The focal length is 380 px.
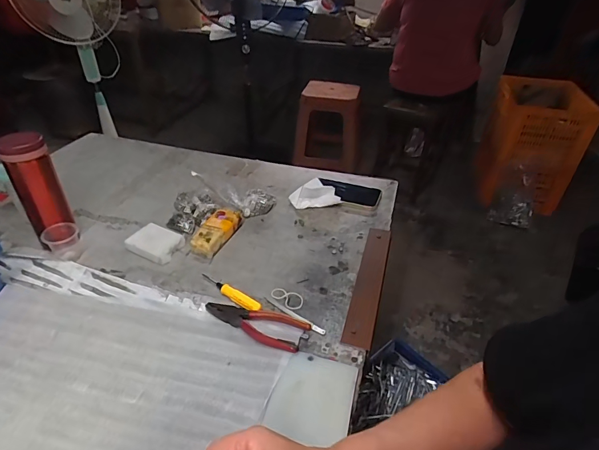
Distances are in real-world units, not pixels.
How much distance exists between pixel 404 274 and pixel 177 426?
111.2cm

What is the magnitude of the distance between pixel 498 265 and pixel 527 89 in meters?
0.671

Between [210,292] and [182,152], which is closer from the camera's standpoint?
[210,292]

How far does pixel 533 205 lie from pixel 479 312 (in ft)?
1.798

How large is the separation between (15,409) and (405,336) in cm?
105.2

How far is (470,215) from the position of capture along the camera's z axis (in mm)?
1613

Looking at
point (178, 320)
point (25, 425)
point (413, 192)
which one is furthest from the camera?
point (413, 192)

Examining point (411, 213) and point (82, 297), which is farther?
point (411, 213)

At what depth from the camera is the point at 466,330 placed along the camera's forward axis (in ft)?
3.978

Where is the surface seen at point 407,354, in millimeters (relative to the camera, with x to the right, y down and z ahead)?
(309, 369, 1089)

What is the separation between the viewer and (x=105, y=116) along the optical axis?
1889mm

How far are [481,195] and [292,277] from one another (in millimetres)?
1306

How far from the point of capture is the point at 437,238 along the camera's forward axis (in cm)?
154.8

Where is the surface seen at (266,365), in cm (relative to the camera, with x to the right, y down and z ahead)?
(-4.0, 16.7, 45.5)

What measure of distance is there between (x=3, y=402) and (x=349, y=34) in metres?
1.679

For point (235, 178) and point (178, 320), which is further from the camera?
point (235, 178)

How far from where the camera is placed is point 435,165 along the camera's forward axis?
1806 millimetres

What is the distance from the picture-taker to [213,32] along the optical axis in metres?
1.776

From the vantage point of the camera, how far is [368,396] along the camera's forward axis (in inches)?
39.48

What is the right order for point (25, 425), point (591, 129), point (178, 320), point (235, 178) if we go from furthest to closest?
point (591, 129) > point (235, 178) > point (178, 320) > point (25, 425)

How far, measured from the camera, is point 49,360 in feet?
1.522

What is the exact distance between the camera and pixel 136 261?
61.0cm

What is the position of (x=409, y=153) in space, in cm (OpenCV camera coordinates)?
(57.1, -37.0, 197.4)
